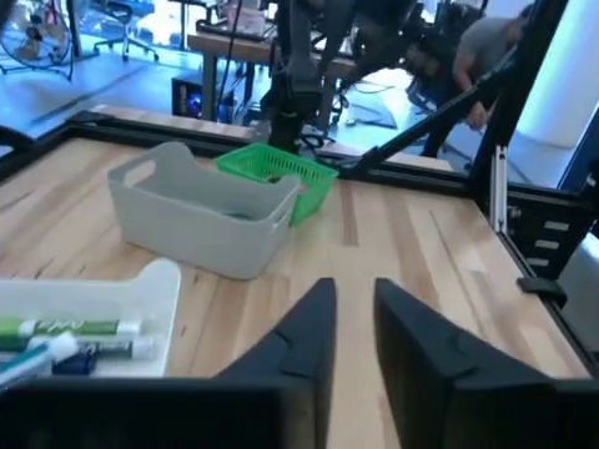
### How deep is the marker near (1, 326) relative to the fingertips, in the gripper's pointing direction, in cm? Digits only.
18.3

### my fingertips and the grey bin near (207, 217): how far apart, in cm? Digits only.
32.6

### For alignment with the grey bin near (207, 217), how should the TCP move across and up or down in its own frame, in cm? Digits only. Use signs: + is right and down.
-12.5, 7.3

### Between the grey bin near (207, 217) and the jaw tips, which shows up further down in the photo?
the jaw tips

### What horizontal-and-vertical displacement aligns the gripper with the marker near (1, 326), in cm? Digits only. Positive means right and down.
-27.1, 13.1

